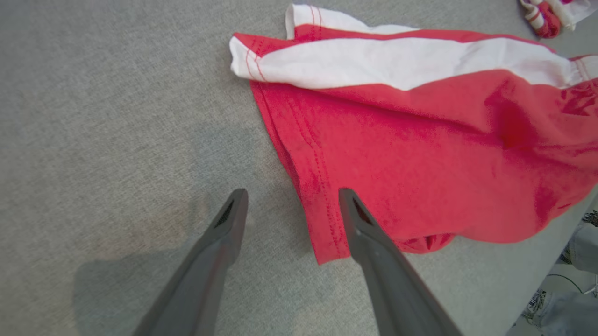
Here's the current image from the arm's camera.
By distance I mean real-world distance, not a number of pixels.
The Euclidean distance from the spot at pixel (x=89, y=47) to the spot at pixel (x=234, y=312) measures 184 mm.
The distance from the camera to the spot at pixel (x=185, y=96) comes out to 143 mm.
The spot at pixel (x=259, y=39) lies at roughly 140 mm from the camera.
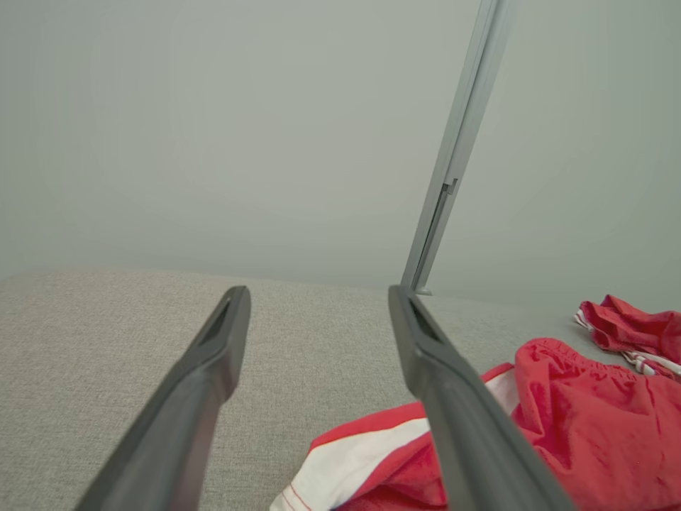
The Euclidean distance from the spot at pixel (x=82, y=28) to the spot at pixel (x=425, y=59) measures 550 mm.
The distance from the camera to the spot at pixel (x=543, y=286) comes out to 850 mm.
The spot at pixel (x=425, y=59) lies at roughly 605 mm from the camera.
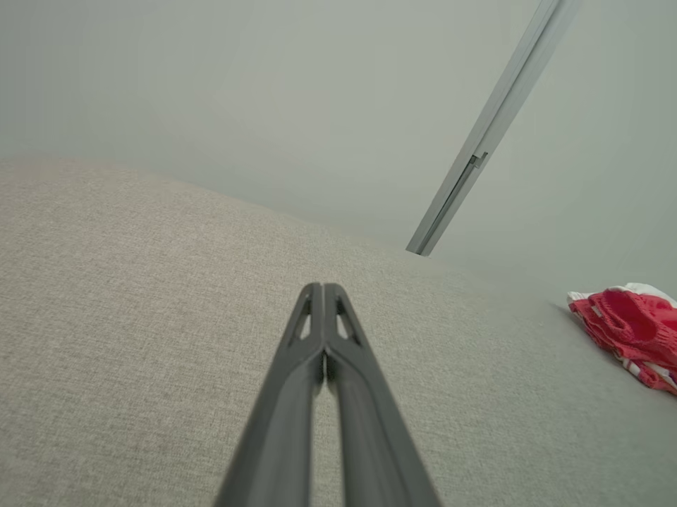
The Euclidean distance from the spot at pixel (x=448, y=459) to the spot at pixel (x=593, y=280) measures 862 mm.
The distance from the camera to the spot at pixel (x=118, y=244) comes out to 269 mm.
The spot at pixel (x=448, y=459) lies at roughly 212 mm from the camera.
